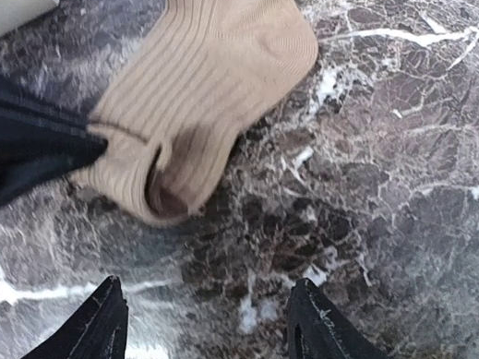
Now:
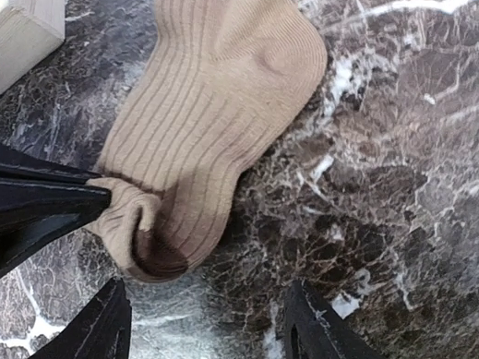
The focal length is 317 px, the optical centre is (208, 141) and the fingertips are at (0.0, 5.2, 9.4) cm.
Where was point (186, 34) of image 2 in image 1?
[195, 9]
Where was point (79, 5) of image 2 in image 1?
out of view
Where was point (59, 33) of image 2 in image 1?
out of view
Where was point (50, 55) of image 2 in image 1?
[41, 17]
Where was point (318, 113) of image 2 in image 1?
[304, 110]
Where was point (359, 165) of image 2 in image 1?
[334, 159]
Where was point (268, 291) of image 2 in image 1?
[247, 261]
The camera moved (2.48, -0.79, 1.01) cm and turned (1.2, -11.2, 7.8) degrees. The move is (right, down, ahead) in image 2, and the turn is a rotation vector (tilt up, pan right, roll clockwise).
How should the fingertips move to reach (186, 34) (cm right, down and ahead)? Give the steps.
In image 1: (195, 9)
Lens distortion: small
With the camera's turn undone = (195, 9) rotated by (-1.2, 11.2, -7.8) degrees = (240, 15)
Shift in x = 240 - 186 = 54 px
Pixels from centre = 240 - 208 = 32 px
Depth = (focal length * move right - pixels from centre * move ahead) / shift = (317 * 2.48 - 32 * 1.01) / 54 = (786.16 - 32.32) / 54 = 753.84 / 54 = 14.0 cm
Right of the camera: about -1.0 cm
Down from the camera: about -4.9 cm
Offset = (right, down, depth) - fingertips = (-1.0, -4.9, 14.0) - (0.0, 5.2, 9.4) = (-1.0, -10.1, 4.6) cm
Between the fingers? no
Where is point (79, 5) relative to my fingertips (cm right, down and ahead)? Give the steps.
In image 1: out of view, so can't triangulate
Estimated depth: about 20.8 cm
Right of the camera: about -9.6 cm
Down from the camera: about -10.1 cm
Offset = (right, down, depth) - fingertips = (-9.6, -10.1, 20.8) - (0.0, 5.2, 9.4) = (-9.6, -15.3, 11.4) cm
Between the fingers? no
